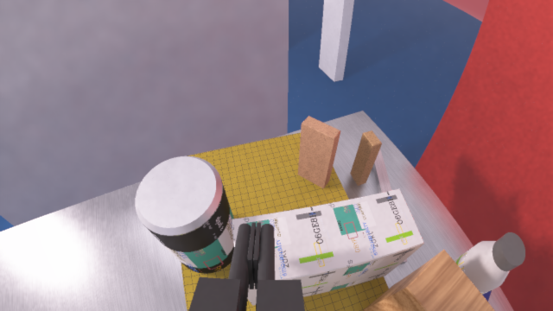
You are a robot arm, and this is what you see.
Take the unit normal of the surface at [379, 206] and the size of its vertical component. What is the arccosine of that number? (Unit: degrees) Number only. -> 0
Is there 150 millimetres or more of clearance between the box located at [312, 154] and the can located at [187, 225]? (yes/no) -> No.
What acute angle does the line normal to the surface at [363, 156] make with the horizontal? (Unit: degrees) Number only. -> 0
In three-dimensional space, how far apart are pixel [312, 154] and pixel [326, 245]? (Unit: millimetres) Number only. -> 129
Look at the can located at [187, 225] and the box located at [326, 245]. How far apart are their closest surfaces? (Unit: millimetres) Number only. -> 9
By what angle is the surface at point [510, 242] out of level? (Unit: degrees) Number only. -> 0
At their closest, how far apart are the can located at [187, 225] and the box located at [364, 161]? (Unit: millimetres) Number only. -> 156
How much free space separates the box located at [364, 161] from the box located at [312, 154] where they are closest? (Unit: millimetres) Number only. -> 31
